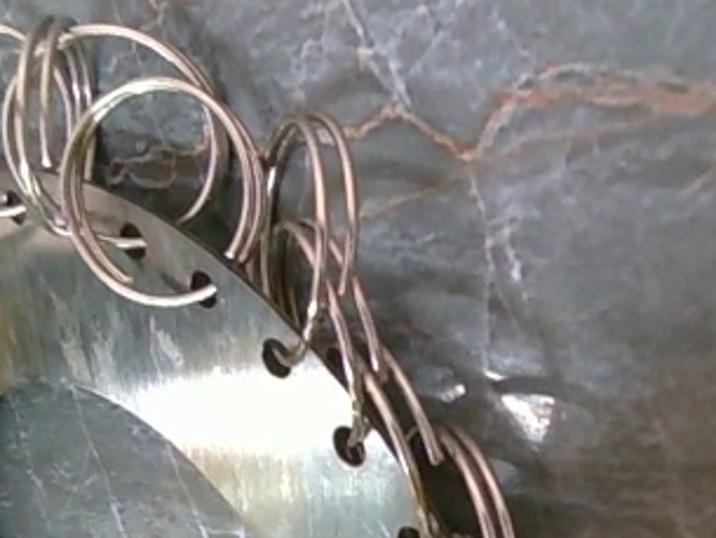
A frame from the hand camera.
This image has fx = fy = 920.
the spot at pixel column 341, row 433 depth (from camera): 96 millimeters
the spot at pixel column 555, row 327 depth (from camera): 80 millimeters
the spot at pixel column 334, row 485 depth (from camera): 98 millimeters
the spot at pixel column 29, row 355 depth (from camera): 137 millimeters
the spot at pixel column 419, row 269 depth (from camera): 88 millimeters
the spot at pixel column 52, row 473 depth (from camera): 145 millimeters
